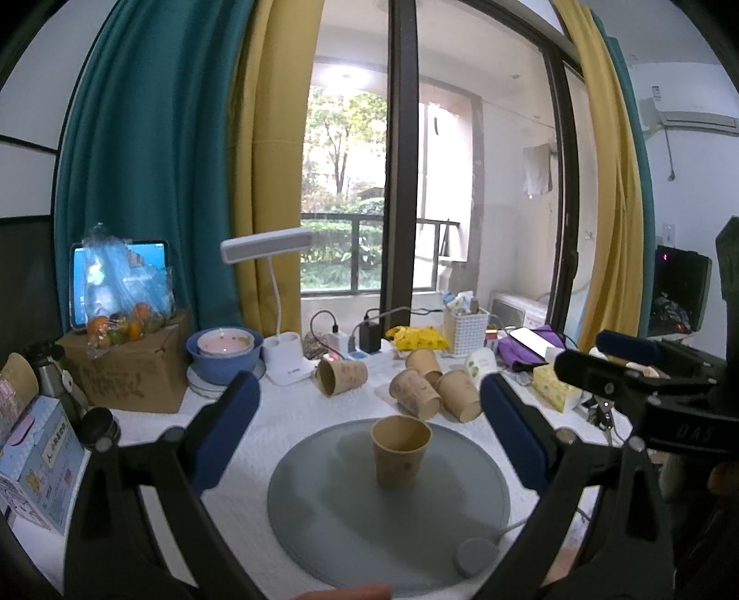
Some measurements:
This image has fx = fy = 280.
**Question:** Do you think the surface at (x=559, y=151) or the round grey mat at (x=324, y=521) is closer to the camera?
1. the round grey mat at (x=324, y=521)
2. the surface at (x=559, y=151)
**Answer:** 1.

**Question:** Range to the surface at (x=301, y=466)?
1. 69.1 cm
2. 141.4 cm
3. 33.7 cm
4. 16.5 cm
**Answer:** 3.

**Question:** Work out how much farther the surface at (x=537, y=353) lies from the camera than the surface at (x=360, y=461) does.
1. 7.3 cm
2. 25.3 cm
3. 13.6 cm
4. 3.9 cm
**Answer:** 2.

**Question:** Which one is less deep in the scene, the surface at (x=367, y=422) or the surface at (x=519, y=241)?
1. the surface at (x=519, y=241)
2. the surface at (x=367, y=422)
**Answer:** 2.

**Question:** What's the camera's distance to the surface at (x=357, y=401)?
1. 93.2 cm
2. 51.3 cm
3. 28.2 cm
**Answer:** 2.

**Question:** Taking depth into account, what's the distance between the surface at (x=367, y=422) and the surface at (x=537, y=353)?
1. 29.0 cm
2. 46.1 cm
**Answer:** 2.

